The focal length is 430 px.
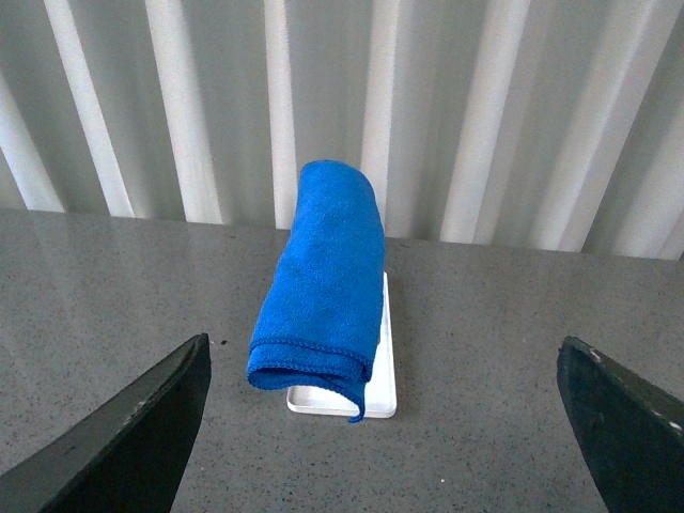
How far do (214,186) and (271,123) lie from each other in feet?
0.472

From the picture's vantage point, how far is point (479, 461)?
37.1 centimetres

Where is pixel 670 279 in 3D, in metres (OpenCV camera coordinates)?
(0.513, 0.026, 0.658)

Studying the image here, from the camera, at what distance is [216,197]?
69.6cm

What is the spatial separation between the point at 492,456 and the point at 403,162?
420mm

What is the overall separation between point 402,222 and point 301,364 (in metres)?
0.471

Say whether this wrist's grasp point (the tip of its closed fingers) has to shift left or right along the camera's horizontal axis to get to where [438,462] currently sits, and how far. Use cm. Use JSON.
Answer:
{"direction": "right", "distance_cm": 7.6}

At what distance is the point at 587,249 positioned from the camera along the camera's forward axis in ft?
2.419

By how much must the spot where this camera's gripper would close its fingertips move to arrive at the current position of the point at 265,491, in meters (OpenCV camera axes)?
(-0.069, 0.161, 0.237)

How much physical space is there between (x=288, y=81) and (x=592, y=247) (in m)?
0.576

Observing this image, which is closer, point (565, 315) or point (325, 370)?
point (325, 370)

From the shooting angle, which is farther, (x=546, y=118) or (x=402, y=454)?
(x=546, y=118)

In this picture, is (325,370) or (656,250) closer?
(325,370)

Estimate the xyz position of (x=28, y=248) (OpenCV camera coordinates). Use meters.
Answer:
(-0.472, -0.021, 0.638)

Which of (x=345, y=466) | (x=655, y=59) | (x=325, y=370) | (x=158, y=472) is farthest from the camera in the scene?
(x=655, y=59)

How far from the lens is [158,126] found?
26.42 inches

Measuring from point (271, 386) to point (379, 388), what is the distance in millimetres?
182

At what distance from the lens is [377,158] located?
63.9 centimetres

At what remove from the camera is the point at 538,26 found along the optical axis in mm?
534

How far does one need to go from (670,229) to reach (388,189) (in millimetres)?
451

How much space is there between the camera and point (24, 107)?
0.657 m

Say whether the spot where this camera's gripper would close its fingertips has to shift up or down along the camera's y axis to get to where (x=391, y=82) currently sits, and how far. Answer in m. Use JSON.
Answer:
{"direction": "up", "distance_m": 0.263}

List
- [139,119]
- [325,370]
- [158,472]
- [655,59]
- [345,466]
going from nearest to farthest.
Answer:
[158,472]
[325,370]
[345,466]
[655,59]
[139,119]

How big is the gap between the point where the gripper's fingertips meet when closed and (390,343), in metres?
0.402

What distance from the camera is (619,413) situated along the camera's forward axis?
8.0 cm

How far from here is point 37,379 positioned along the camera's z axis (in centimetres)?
42.3

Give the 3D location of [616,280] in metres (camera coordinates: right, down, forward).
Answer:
(0.420, 0.027, 0.647)
